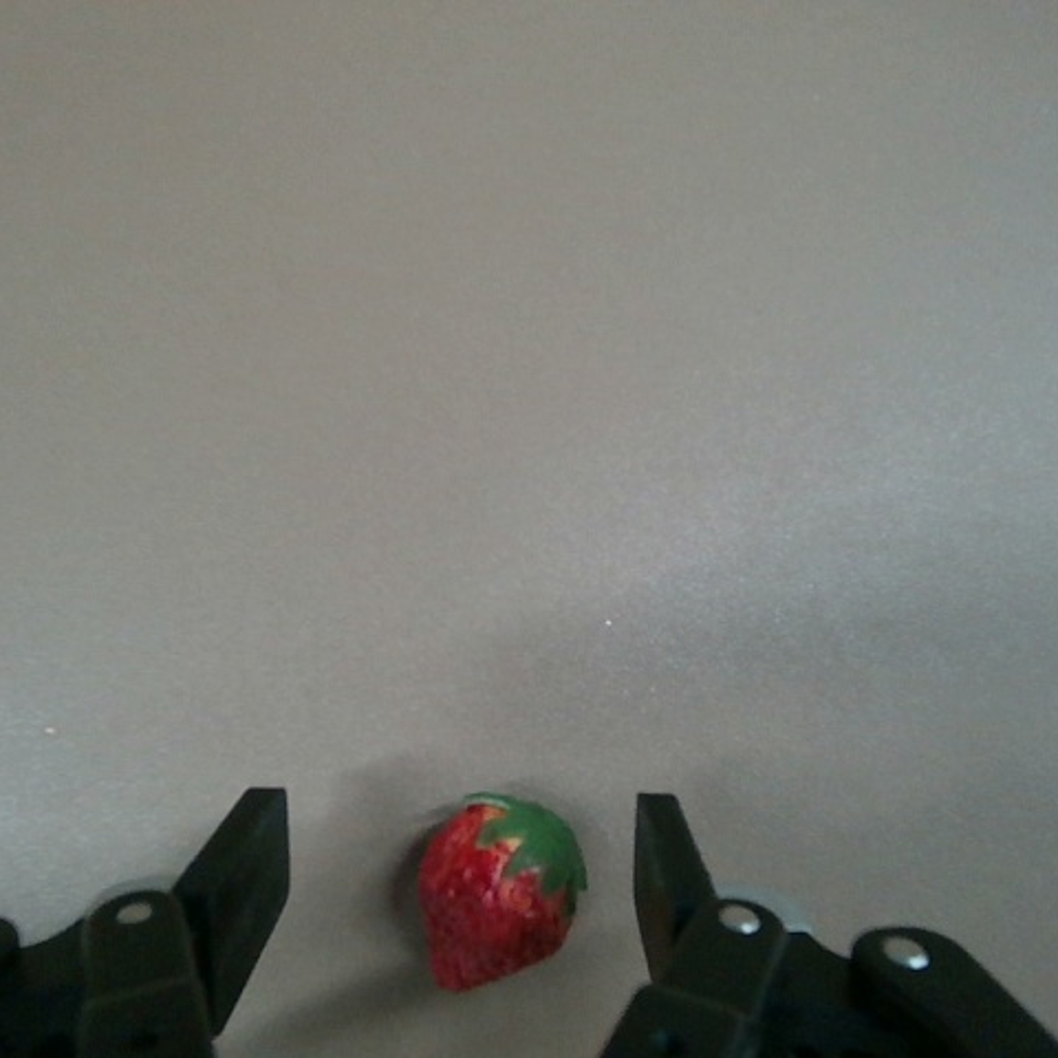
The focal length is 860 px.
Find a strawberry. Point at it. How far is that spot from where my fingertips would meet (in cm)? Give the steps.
Where the fingertips would meet: pixel (460, 861), depth ≈ 16.4 cm
Strawberry: pixel (503, 869), depth ≈ 15.5 cm
Forward = object depth − fingertip depth = 15.5 − 16.4 = -0.9 cm
Right of the fingertips ≈ 0.8 cm
Down from the fingertips ≈ -0.2 cm
Distance = √(forward² + right² + down²) = √((-0.9)² + 0.8² + (-0.2)²) = 1.2 cm
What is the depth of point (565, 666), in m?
0.19
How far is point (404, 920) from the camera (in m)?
0.17
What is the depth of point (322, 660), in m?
0.18
